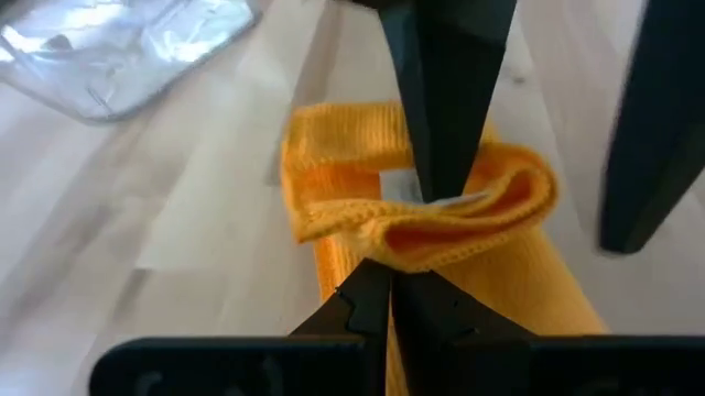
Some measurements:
### What depth would a depth sensor at the camera report for the surface at column 207, row 263?
14.2 cm

### Check whether the distance from the camera to the folded hem @ column 386, row 248 is below 20 cm.
yes

### What distance is there between the surface at column 132, row 111 and the folded hem @ column 386, row 248?
19.6 cm

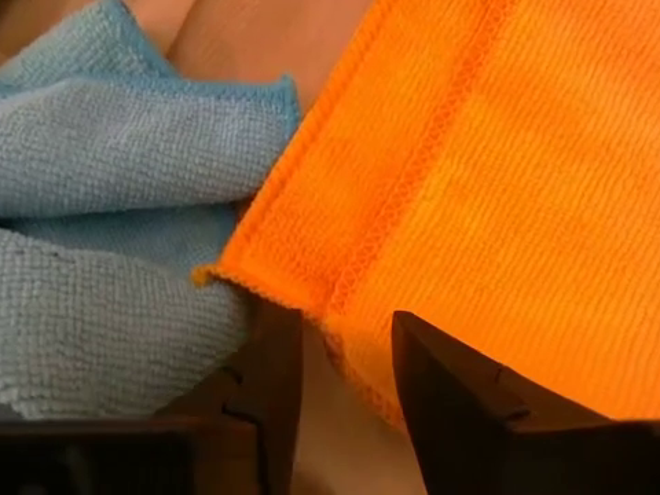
### What depth would a depth sensor at the camera report for the light blue cloth @ column 30, row 180?
9.8 cm

### Check whether the distance from the camera to the surface at column 209, row 297 is below 22 cm.
yes

### What distance is there between the surface at column 475, row 444 and the light blue cloth @ column 30, row 180?
10.5 cm

